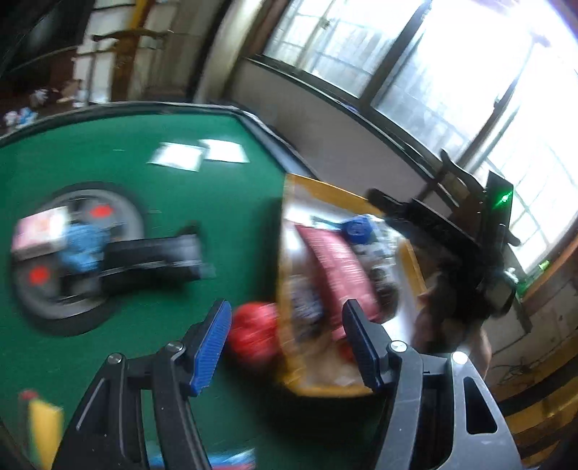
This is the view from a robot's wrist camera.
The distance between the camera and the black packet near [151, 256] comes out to 7.2 inches.
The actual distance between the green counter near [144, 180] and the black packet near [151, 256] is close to 6.7 inches.
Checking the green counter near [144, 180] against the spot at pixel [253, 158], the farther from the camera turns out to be the spot at pixel [253, 158].
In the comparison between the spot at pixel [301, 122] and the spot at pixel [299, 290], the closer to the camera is the spot at pixel [299, 290].
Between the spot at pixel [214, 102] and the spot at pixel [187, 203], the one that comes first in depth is the spot at pixel [187, 203].
